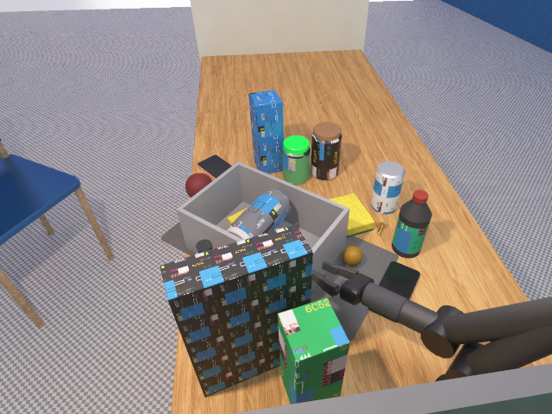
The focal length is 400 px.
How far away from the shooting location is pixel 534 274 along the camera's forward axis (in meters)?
1.73

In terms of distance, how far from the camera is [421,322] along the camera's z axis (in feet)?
1.97

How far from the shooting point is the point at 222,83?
153.1cm

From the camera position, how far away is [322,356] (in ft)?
1.69

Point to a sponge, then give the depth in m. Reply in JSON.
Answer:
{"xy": [356, 215], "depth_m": 0.933}

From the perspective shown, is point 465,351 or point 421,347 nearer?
point 465,351

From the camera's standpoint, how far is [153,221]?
207.7cm

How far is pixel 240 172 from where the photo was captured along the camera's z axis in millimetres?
957

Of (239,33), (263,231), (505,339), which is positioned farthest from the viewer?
(239,33)

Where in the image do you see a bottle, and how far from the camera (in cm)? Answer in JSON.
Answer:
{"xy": [411, 226], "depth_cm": 80.4}

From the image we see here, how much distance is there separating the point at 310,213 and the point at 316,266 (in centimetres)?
15.3

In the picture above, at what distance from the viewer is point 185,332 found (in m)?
0.53

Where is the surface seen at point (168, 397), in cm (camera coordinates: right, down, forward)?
(-37.4, 66.6, 142.1)

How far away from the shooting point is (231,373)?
0.65 metres

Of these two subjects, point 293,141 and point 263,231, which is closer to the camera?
point 263,231

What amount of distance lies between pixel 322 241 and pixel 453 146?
2.09 m

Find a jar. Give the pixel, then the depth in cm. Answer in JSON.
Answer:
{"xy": [325, 150], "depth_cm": 100.8}

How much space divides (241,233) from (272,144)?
0.34 meters

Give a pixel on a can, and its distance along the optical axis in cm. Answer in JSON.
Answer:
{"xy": [387, 187], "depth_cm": 91.2}

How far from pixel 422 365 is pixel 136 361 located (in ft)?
3.87

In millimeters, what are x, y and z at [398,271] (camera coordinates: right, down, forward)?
(262, 138, 833)
